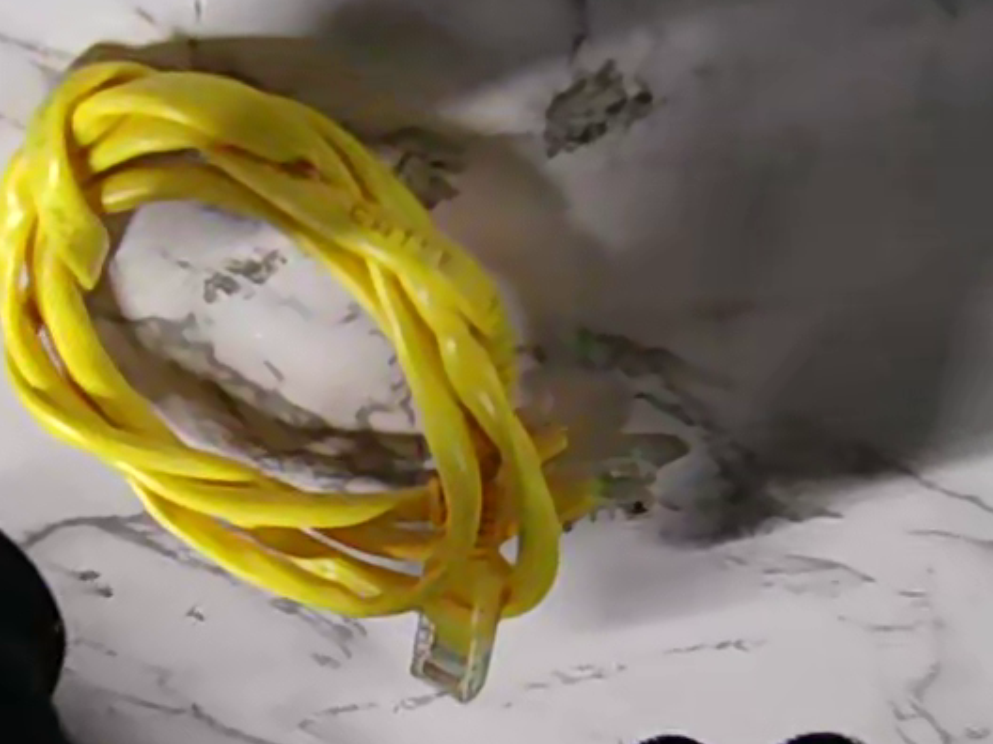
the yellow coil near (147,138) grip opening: 0.09 meters
